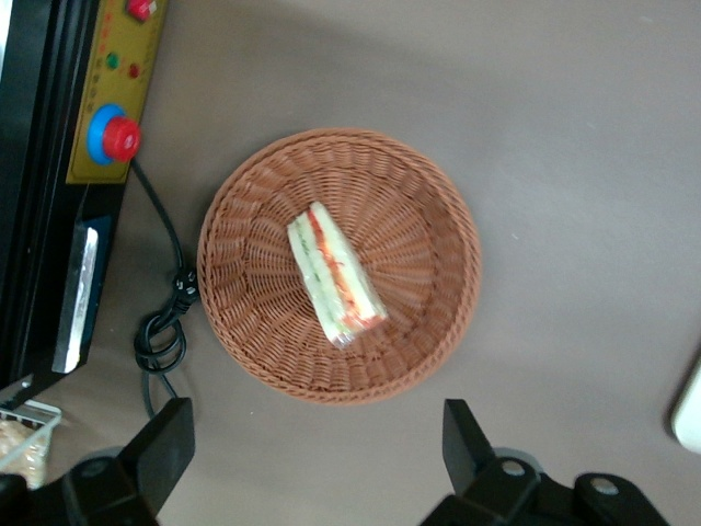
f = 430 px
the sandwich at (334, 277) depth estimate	39.7 cm.
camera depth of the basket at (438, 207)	43.9 cm.
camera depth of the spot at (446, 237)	45.1 cm.
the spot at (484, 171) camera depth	47.0 cm.
